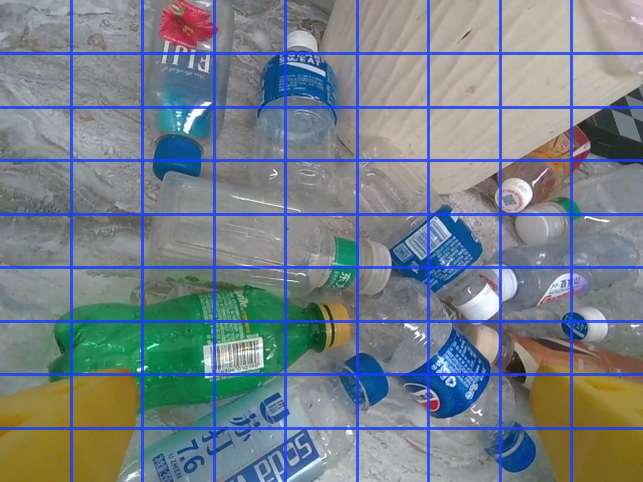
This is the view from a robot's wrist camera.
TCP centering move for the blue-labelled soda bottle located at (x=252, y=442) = 39 millimetres left and 102 millimetres down.
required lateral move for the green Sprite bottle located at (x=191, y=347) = Left.
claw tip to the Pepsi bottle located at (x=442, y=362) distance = 180 millimetres.
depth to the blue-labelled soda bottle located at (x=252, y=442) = 194 millimetres.
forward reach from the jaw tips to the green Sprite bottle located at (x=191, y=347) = 88 millimetres.
